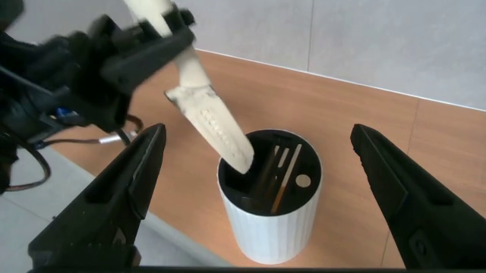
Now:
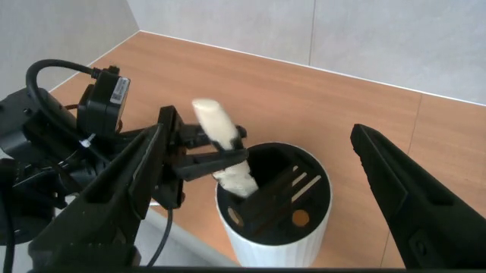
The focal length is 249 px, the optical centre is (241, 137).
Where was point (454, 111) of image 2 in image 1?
[451, 115]
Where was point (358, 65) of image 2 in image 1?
[356, 70]
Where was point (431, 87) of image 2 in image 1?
[429, 92]
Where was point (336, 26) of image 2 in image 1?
[334, 32]
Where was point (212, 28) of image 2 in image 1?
[211, 33]
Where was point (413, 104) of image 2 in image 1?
[411, 109]
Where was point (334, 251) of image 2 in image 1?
[333, 255]
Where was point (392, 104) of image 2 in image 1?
[390, 109]
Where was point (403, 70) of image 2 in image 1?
[401, 76]
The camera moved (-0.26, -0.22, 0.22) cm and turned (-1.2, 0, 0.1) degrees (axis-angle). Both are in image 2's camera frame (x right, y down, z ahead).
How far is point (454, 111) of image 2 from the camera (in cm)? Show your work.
Match in image 1: (451, 115)
Lens distortion: small
Corrected for the turn = (451, 115) rotated by (1.2, 0, -0.1) degrees = (451, 109)
Shift in x = 451 - 454 = -3 px, too small to triangulate
Estimated depth ≈ 59.4 cm
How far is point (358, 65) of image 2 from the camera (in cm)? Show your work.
Match in image 1: (356, 70)
Lens distortion: small
Corrected for the turn = (356, 70) rotated by (1.2, 0, -0.1) degrees = (357, 64)
Shift in x = 357 - 358 = -1 px, too small to triangulate
Estimated depth ≈ 66.3 cm
